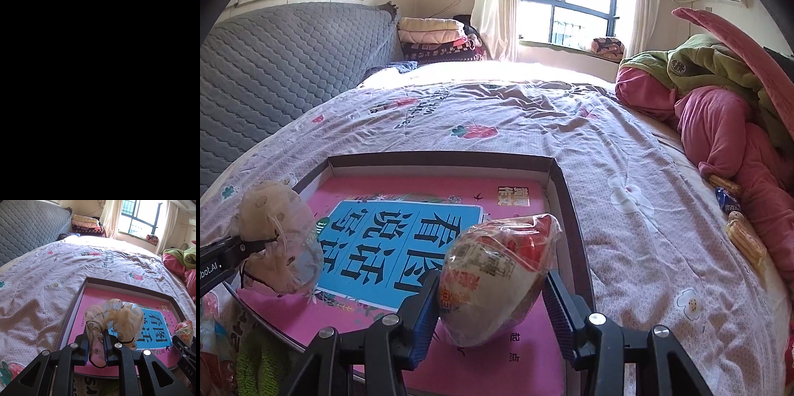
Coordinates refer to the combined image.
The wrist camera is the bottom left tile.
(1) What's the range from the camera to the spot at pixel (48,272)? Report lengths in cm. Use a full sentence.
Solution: Looking through the camera, the spot at pixel (48,272) is about 27.5 cm away.
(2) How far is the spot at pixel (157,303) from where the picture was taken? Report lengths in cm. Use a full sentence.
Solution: From the viewpoint of this photo, the spot at pixel (157,303) is 25.3 cm away.
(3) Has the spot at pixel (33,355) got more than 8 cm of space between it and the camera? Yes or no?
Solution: Yes
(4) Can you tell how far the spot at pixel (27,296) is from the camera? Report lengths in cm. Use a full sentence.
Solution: Looking through the camera, the spot at pixel (27,296) is about 18.2 cm away.
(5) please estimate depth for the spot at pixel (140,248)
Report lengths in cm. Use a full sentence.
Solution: From the lens, the spot at pixel (140,248) is about 105.2 cm away.
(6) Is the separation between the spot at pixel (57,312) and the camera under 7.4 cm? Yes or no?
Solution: No
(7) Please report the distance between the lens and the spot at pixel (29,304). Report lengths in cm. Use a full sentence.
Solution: As far as I can tell, the spot at pixel (29,304) is 16.2 cm from the camera.
